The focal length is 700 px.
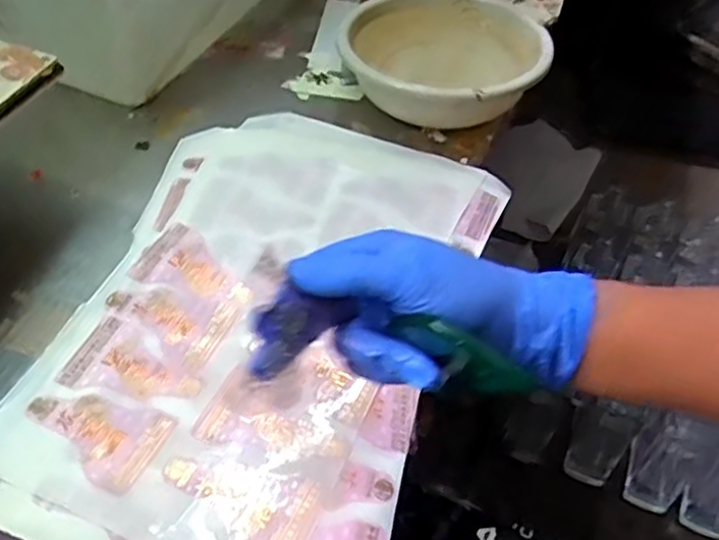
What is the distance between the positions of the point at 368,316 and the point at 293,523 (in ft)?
0.439

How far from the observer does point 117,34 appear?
1.877 feet

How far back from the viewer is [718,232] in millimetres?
1055

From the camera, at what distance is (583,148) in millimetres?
1599

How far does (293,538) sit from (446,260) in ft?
0.592

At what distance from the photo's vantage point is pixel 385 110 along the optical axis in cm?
63.9

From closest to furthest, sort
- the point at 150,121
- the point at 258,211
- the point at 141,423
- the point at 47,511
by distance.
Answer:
1. the point at 47,511
2. the point at 141,423
3. the point at 258,211
4. the point at 150,121

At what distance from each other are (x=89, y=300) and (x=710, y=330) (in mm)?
408

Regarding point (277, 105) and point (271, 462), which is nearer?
point (271, 462)

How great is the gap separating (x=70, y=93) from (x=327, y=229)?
0.976 feet

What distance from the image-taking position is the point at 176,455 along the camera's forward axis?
42.4 centimetres

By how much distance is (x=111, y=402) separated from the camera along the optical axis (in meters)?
0.452

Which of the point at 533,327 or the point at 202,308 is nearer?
the point at 533,327

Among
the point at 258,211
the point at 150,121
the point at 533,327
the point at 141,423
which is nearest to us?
the point at 533,327

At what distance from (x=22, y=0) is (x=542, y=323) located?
49.8 centimetres

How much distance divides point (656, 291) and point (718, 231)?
79.9 centimetres

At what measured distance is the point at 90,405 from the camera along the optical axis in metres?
0.450

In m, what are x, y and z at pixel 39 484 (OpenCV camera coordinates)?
(-0.187, 0.125, 0.409)

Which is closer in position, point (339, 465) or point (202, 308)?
point (339, 465)

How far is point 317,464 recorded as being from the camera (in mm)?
419

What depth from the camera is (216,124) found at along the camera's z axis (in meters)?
0.629

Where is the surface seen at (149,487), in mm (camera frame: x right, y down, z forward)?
(-123, 127, 410)

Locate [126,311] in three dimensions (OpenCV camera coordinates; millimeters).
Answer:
(-167, 30, 501)
